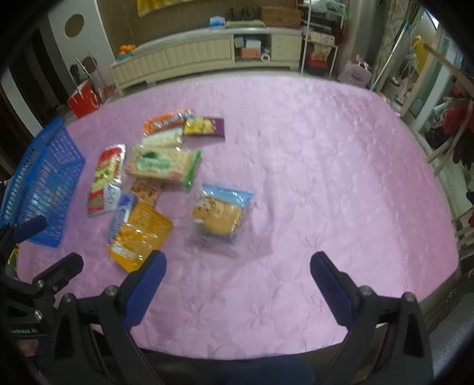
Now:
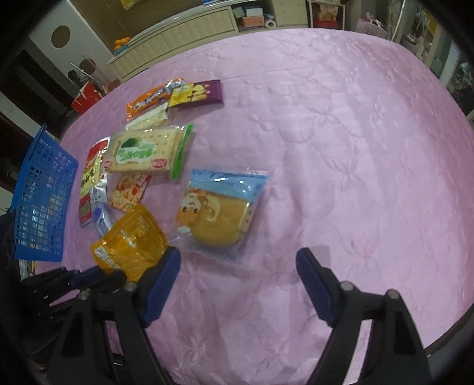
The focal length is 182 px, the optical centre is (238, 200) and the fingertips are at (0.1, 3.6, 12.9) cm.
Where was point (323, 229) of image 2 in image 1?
[287, 228]
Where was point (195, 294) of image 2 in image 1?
[198, 269]
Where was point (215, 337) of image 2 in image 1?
[211, 303]
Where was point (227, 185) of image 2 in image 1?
[228, 196]
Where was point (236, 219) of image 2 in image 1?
[233, 217]
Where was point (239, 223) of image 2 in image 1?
[235, 220]
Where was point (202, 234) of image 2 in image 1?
[210, 225]
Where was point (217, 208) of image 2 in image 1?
[221, 209]
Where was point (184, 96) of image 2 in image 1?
[196, 127]
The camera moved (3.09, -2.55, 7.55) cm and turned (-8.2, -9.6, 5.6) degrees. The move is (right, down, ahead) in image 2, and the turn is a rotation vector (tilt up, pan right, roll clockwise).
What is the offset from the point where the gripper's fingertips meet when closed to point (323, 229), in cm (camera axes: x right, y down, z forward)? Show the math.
In image 1: (287, 228)
Lens distortion: small
With the camera's turn undone = (287, 228) rotated by (8.2, 9.6, -5.6) degrees = (322, 196)
Disparity in y = 196 - 229 = -33 px
Pixels from centre = 196 - 200 = -4 px
Depth = (focal length * move down - pixels from centre * move ahead) / disparity = (182 * (-2.55) - (-4) * 7.55) / (-33) = (-464.1 - (-30.2)) / (-33) = -433.9 / (-33) = 13.1 cm
Right of the camera ~ 6.7 cm
Down from the camera ~ 2.3 cm
Offset = (right, down, depth) - fingertips = (6.7, 2.3, 13.1) - (0.1, 3.6, 12.9) = (6.6, -1.3, 0.2) cm
Would the fingertips close on that exact spot? no
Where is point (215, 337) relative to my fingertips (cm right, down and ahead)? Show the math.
In image 1: (211, 303)
Lens distortion: too large to triangulate
Depth ~ 11.9 cm
Right of the camera ~ -1.9 cm
Down from the camera ~ 11.4 cm
Offset = (right, down, depth) - fingertips = (-1.9, 11.4, 11.9) - (0.1, 3.6, 12.9) = (-2.0, 7.8, -1.0) cm
Would the fingertips close on that exact spot? no
